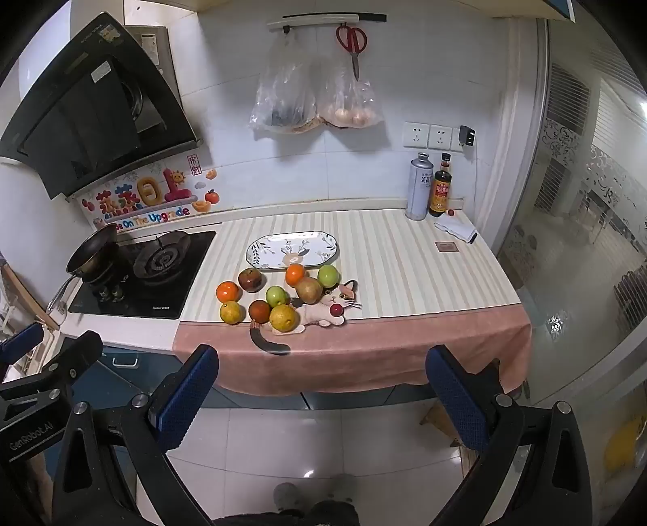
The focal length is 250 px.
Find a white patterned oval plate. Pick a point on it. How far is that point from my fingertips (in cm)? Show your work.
Where the fingertips would meet: at (324, 343), depth ~ 12.9 cm
White patterned oval plate: at (311, 249), depth ~ 76.4 cm
Forward = object depth - fingertip depth = 76.4 - 12.9 = 63.5 cm
Right of the fingertips ~ -3.4 cm
Down from the fingertips ~ -11.4 cm
Total distance = sqrt(forward**2 + right**2 + down**2) = sqrt(63.5**2 + (-3.4)**2 + (-11.4)**2) = 64.6 cm
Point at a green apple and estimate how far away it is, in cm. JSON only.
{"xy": [277, 296], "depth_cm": 59.6}
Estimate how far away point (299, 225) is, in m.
0.872
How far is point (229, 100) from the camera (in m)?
0.598
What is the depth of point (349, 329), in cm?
57.1
